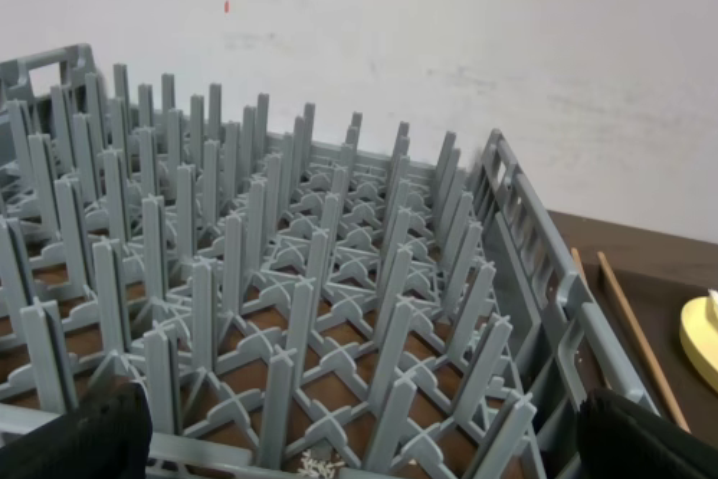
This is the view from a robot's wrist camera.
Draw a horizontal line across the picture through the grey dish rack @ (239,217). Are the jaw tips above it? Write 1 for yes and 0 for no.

0

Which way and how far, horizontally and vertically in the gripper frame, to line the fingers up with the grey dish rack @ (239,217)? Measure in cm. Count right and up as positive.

-7.7, -3.9

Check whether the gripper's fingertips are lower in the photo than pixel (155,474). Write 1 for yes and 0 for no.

0

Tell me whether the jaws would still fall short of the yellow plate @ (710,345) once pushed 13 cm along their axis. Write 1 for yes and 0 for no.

1

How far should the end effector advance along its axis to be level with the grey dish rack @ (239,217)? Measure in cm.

19.3

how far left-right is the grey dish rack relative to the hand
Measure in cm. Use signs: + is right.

-7.7

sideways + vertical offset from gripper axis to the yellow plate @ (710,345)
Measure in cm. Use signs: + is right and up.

30.4, -18.8

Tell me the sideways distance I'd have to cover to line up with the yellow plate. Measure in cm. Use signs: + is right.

30.4

